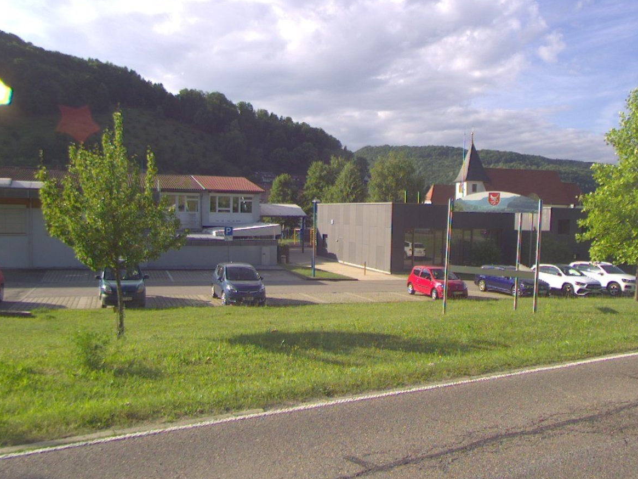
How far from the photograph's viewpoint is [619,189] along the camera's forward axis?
22.4 m

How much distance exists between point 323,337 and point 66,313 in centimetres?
1132

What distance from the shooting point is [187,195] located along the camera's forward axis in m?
53.4

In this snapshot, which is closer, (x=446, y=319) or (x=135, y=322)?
(x=446, y=319)

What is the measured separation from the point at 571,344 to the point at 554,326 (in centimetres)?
382

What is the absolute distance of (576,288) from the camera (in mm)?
28362

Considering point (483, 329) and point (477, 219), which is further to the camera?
point (477, 219)

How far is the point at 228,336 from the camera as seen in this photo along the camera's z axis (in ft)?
32.7

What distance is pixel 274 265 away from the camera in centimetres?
3750

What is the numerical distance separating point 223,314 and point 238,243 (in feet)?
69.2

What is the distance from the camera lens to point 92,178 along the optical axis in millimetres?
11637

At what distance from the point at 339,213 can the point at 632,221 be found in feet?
93.9

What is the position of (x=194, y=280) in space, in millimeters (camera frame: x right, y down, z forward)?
(-6846, 2143, 29445)

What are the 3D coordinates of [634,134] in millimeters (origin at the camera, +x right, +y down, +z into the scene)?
(11687, -3708, 20212)

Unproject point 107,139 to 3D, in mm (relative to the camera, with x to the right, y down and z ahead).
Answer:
(-4219, -1906, 10665)

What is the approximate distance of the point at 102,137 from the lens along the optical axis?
1086 centimetres

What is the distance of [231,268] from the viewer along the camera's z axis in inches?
1437

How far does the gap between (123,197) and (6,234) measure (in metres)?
25.2

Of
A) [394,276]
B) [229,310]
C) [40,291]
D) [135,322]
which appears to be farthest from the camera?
[394,276]

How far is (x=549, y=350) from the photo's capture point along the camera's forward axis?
7.67 m

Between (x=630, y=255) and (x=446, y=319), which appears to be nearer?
(x=446, y=319)

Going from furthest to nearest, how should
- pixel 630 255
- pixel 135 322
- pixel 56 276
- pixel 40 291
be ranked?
1. pixel 56 276
2. pixel 40 291
3. pixel 630 255
4. pixel 135 322

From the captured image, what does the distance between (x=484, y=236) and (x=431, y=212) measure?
424 centimetres
